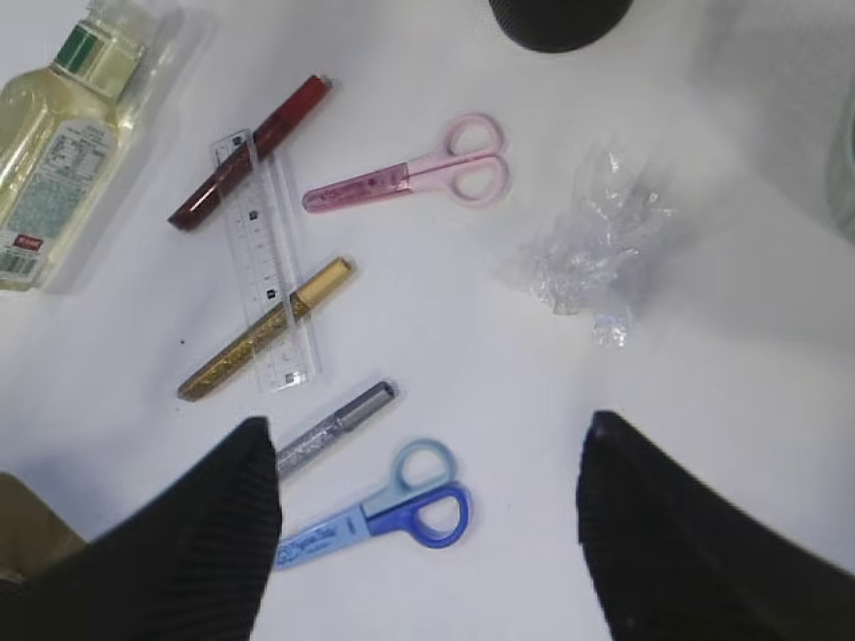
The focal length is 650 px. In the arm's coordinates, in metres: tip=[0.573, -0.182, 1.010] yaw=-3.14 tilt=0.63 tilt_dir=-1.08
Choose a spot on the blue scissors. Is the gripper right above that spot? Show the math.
Blue scissors: at (381, 513)
Going straight down, the gripper lands at: (556, 393)
Gap right in the picture ≈ -0.092 m
Gap up in the picture ≈ -0.062 m
Picture right, in the arm's axes = (cos(yaw), sin(yaw)) = (cos(-3.14), sin(-3.14)) = (-1.000, -0.002)
Picture up, in the arm's axes = (-sin(yaw), cos(yaw)) = (0.002, -1.000)
Move = gap right · picture right + gap up · picture up = -0.092 · (-1.000, -0.002) + (-0.062) · (0.002, -1.000) = (0.092, 0.062) m
Goal = tip + move = (0.573, -0.182) + (0.092, 0.062) = (0.665, -0.120) m
Distance to move = √(0.092² + 0.062²) = 0.111 m
Lined up (within 0.02 m)? 0.111 ≥ 0.02, so no
